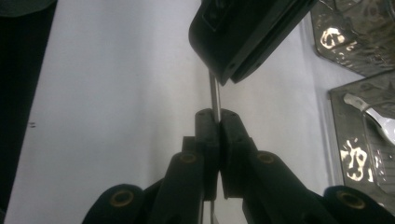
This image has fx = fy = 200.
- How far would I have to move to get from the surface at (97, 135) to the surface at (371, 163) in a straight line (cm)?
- 24.1 centimetres or so.
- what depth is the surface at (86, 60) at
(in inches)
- Roughly 4.8 inches from the viewpoint.
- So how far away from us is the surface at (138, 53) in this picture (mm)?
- 139 millimetres.
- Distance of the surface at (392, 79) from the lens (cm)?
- It's about 19.0 centimetres away.
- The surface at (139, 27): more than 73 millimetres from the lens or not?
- Yep
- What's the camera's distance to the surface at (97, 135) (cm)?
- Maybe 11.5 centimetres.
